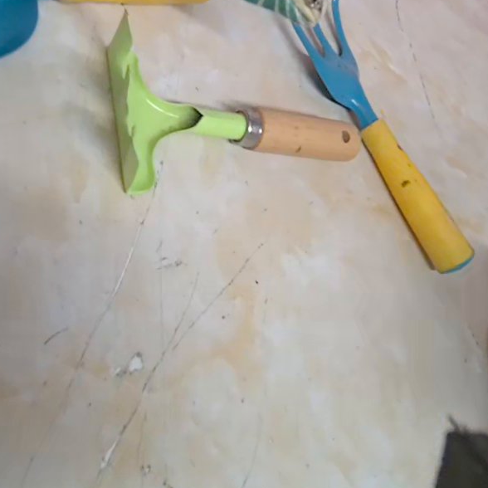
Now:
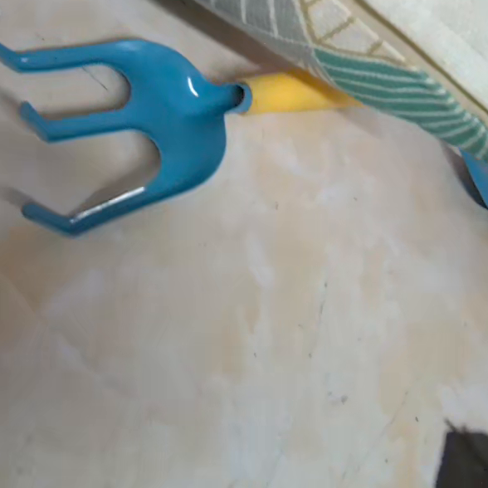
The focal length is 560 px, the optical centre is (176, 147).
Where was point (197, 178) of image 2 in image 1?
[3, 50]
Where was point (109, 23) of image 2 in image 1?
out of view
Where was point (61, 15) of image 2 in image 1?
out of view
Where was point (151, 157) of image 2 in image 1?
out of view
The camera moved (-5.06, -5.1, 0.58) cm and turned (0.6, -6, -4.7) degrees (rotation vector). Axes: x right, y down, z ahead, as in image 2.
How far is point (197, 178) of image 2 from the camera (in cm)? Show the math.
Same point in image 1: (3, 50)
Lens distortion: small, but non-square pixels can throw off triangulation
Depth by eye ~ 22.6 cm
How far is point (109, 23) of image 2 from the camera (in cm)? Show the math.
Same point in image 1: out of view, so can't triangulate
Depth by eye ~ 25.5 cm
